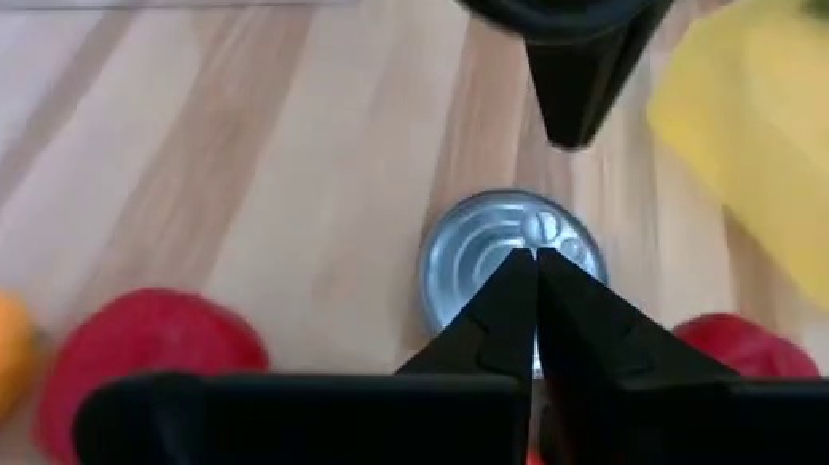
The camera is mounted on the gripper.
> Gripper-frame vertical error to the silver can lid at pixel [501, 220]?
5 centimeters down.
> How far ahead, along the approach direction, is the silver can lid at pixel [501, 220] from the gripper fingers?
14 centimeters.
